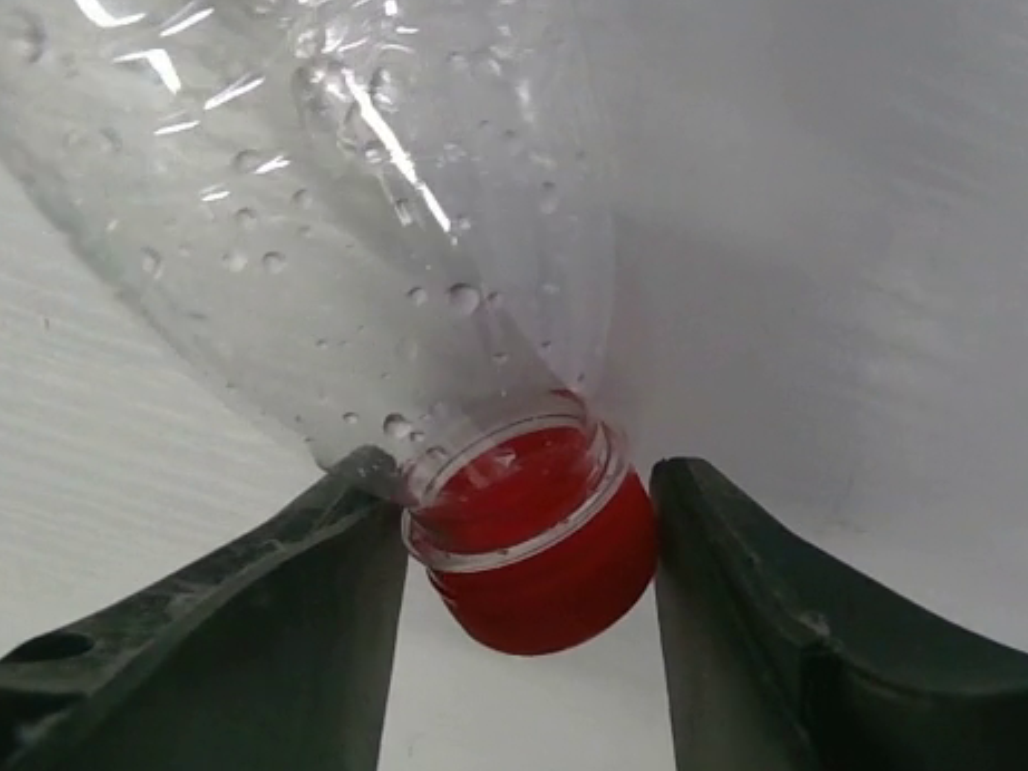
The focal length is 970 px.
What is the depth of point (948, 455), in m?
0.166
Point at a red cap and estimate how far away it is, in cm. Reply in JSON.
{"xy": [534, 535], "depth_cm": 11.8}
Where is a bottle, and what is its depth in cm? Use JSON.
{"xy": [239, 5], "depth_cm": 10.6}
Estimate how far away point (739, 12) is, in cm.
13.4
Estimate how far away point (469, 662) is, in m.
0.192
